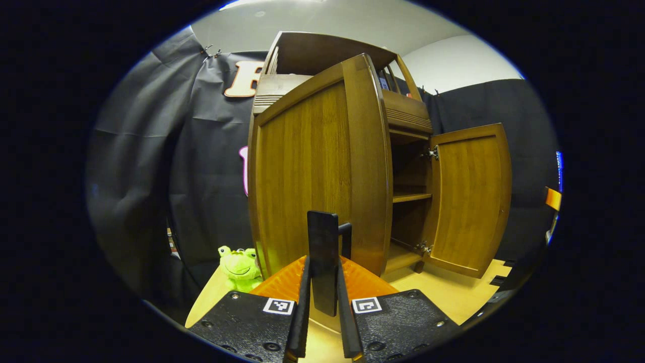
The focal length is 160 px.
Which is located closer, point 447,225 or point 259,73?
point 447,225

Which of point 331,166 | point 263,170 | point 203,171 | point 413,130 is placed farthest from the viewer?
point 203,171

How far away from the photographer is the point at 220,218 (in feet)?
1.946

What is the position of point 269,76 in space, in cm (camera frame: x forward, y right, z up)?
(28.9, -12.7, 29.3)

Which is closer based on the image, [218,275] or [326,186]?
[326,186]

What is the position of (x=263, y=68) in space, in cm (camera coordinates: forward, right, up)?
(30.4, -15.7, 35.3)

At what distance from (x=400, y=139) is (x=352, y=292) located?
49.3cm

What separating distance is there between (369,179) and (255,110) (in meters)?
0.298

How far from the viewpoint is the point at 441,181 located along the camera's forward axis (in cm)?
39.0

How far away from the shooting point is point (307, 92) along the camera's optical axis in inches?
6.96

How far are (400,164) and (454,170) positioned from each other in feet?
0.815

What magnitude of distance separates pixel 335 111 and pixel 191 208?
2.182ft

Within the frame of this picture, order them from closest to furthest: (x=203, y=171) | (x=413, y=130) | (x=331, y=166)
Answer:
(x=331, y=166) → (x=413, y=130) → (x=203, y=171)

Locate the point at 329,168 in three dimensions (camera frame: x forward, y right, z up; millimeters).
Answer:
(161, 7, 18)

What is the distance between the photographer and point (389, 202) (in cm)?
11.5

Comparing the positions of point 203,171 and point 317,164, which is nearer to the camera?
point 317,164

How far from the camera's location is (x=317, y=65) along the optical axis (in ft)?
1.932

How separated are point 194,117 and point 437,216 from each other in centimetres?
101.9

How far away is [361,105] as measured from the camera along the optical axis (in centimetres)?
12.4

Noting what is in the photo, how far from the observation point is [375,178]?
12.1 centimetres

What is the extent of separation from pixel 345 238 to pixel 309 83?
21.4 cm

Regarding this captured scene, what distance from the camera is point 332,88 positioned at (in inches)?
6.07

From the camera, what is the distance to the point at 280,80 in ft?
0.962
